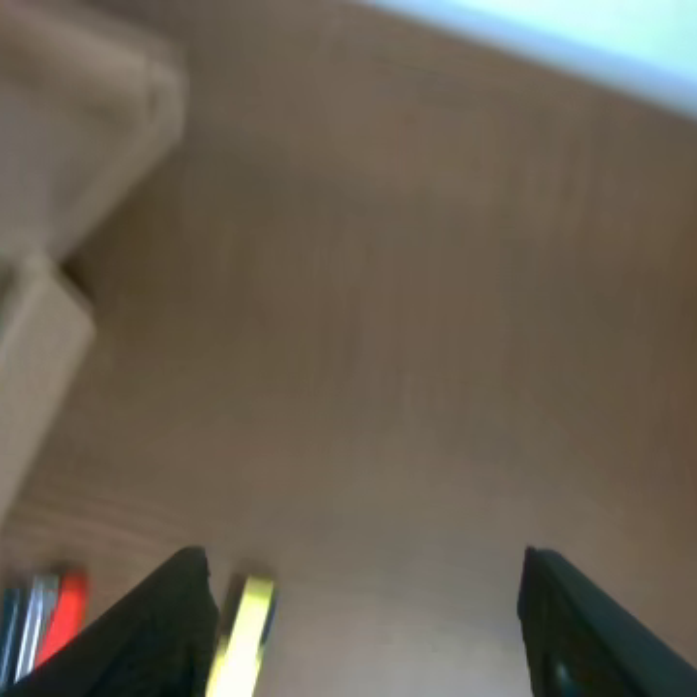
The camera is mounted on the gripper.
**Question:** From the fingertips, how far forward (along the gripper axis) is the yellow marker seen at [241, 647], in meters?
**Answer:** about 0.173 m

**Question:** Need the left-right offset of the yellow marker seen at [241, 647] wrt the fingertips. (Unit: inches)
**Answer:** 2.9 in to the left

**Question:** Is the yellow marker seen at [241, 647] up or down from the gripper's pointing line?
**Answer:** down

